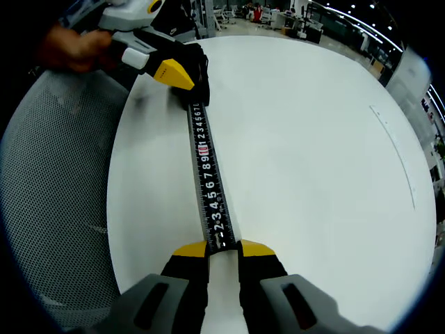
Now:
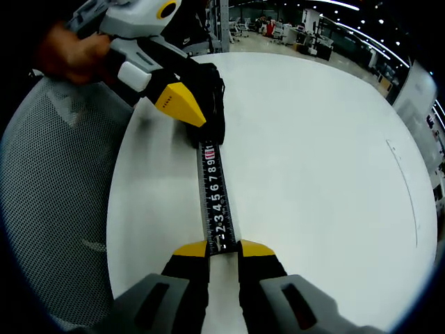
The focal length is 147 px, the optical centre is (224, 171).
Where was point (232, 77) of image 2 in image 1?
[218, 59]
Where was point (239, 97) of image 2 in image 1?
[224, 73]
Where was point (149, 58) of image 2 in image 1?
[145, 44]
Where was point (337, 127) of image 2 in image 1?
[318, 95]
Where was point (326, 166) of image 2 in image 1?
[306, 124]
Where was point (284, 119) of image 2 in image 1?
[265, 88]
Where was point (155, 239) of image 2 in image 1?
[151, 192]
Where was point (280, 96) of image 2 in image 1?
[263, 71]
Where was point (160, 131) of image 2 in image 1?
[155, 105]
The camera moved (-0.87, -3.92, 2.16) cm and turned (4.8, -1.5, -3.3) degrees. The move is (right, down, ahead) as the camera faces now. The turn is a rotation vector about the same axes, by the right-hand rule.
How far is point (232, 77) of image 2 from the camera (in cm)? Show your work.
In image 1: (218, 59)
Lens distortion: too large to triangulate
Depth by eye ≈ 27.5 cm
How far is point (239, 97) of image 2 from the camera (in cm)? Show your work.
In image 1: (224, 73)
Lens distortion: too large to triangulate
Depth by eye ≈ 23.4 cm
